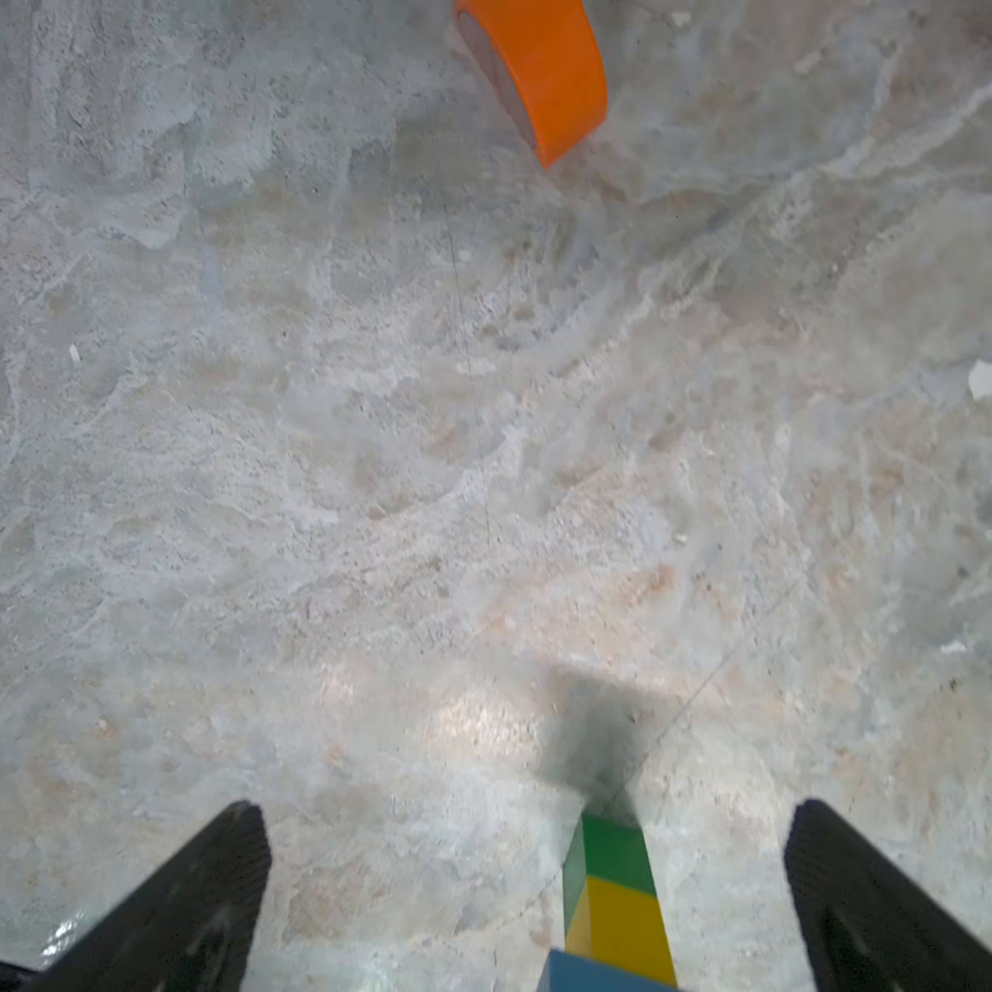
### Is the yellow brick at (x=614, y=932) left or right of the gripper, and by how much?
Right: 3.4 cm.

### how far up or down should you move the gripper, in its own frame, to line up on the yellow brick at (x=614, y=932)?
Down: 14.5 cm.

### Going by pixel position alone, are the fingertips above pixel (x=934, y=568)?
No.

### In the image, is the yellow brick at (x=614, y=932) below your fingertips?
Yes.

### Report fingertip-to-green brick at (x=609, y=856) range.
18.7 cm.

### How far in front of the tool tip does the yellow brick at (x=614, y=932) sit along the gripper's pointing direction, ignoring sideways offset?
5.9 cm.

